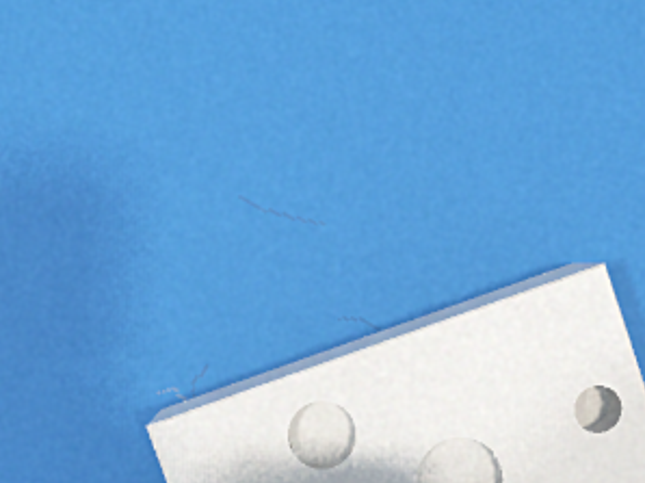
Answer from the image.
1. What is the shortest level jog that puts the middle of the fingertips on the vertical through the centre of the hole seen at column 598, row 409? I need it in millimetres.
approx. 66 mm
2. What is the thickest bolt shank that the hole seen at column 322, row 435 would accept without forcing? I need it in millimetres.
approx. 14 mm
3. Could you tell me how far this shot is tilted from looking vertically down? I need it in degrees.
approx. 2 deg
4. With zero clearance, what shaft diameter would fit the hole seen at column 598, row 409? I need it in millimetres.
approx. 10 mm
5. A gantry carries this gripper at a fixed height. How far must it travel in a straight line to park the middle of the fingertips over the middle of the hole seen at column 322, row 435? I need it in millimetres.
approx. 16 mm
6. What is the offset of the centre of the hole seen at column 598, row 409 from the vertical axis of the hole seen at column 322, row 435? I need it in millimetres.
approx. 55 mm
